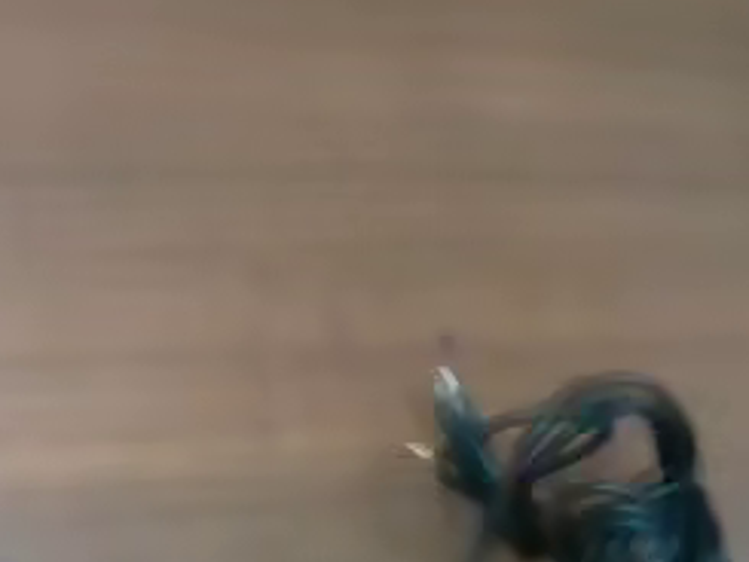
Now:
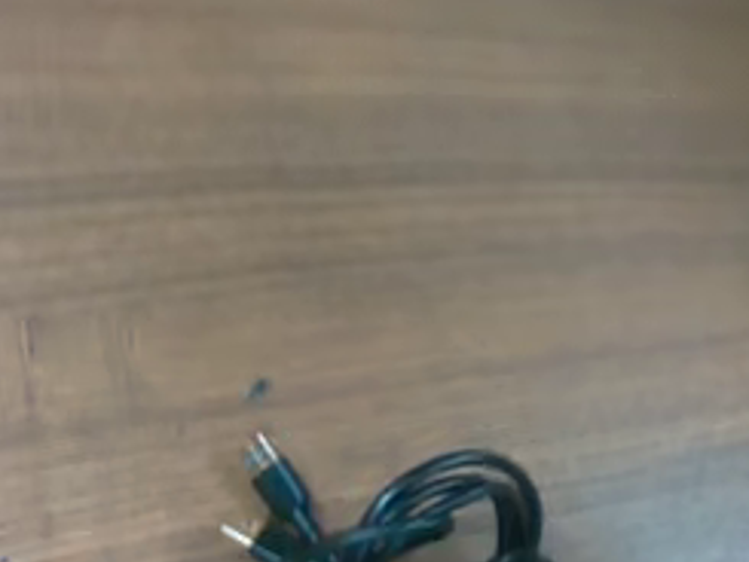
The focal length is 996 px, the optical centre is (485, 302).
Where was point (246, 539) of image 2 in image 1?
[425, 453]
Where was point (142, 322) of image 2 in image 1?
[347, 277]
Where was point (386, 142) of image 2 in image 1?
[564, 152]
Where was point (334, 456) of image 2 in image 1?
[508, 402]
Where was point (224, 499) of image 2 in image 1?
[410, 423]
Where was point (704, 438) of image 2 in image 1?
out of view
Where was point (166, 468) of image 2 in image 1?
[361, 395]
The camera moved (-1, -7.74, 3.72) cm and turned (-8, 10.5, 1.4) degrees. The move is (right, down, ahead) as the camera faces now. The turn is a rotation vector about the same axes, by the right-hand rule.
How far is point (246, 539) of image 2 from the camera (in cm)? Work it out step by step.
In image 1: (425, 453)
Lens distortion: small
Without the rotation = (425, 453) rotated by (8, -10.5, -1.4) degrees = (241, 318)
Parallax in y = 318 - 539 = -221 px
Pixels from centre = 318 - 302 = 16 px
Depth = (focal length * move down - pixels from centre * move ahead) / parallax = (996 * (-7.74) - 16 * 3.72) / (-221) = (-7709.04 - 59.52) / (-221) = -7768.56 / (-221) = 35.2 cm
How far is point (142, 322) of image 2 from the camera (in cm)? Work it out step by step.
In image 1: (347, 277)
Lens distortion: small
Without the rotation = (347, 277) rotated by (8, -10.5, -1.4) degrees = (148, 138)
Parallax in y = 138 - 322 = -184 px
Pixels from centre = 138 - 302 = -164 px
Depth = (focal length * move down - pixels from centre * move ahead) / parallax = (996 * (-7.74) - (-164) * 3.72) / (-184) = (-7709.04 - (-610.08)) / (-184) = -7098.96 / (-184) = 38.6 cm
